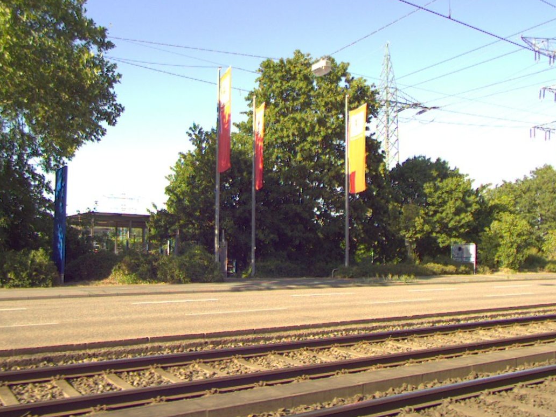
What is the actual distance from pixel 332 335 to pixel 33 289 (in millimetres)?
13204

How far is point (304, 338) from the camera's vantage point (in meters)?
9.50

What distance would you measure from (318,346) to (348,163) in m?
22.3

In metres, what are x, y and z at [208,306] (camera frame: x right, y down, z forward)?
(-1.88, 2.52, 13.95)

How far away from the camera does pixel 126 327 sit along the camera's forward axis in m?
9.89

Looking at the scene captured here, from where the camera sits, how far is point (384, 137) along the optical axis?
6547cm

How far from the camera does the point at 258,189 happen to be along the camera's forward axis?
116 feet

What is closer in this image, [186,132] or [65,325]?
[65,325]

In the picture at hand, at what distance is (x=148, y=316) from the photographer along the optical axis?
11.6 m

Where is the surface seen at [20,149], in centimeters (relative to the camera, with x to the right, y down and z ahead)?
(-1249, -280, 2446)

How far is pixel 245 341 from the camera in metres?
8.87

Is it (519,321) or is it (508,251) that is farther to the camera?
(508,251)

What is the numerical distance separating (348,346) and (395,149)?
186ft

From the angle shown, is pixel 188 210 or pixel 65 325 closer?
pixel 65 325

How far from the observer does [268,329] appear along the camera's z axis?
9.37 meters

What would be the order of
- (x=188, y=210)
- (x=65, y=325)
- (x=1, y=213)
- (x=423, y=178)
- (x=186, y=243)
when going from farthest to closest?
1. (x=423, y=178)
2. (x=188, y=210)
3. (x=186, y=243)
4. (x=1, y=213)
5. (x=65, y=325)

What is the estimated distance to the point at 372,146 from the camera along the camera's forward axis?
39178 millimetres

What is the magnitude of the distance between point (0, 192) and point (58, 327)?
1300 centimetres

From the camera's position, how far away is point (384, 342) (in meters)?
9.69

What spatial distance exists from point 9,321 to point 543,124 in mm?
83274

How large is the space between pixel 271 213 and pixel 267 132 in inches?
193

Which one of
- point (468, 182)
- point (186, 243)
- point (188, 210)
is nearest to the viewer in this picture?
point (186, 243)

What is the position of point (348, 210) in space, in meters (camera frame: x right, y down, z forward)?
(4.34, 0.13, 34.62)
